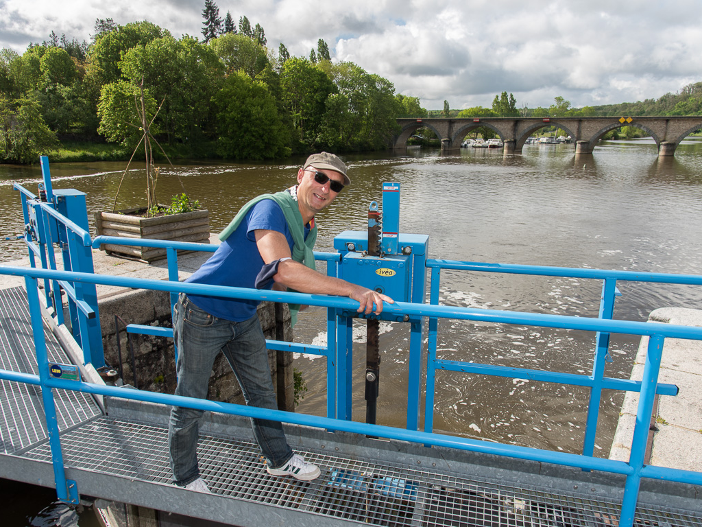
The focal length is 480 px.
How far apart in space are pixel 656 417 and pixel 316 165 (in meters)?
3.30

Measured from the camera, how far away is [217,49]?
5333 cm

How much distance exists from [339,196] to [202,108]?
2838 cm

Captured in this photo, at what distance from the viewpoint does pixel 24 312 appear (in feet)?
14.1

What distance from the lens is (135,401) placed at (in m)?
2.99

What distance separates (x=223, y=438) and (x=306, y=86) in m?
56.1

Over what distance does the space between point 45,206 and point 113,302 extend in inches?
39.2

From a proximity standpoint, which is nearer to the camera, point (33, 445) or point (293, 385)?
point (33, 445)

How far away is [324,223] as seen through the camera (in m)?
16.1

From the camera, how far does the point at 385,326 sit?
29.0ft

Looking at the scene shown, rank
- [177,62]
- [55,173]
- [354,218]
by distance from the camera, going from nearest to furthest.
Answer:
[354,218] → [55,173] → [177,62]

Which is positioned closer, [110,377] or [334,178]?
[334,178]

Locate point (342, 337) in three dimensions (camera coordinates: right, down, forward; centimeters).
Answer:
(-5, 43, 279)

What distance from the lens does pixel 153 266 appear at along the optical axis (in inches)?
250

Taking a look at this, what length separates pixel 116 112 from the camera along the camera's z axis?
119 feet

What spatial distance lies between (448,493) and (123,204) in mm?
18291

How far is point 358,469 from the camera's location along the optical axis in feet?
8.44

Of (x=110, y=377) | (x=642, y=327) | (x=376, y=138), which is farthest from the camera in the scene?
(x=376, y=138)

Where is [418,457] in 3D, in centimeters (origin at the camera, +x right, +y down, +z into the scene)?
(36, 104, 257)

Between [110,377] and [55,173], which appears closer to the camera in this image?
[110,377]

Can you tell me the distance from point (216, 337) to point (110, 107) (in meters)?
40.9

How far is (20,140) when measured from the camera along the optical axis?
32.4m

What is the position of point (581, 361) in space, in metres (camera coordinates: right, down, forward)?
(3.66, 1.56, 7.70)
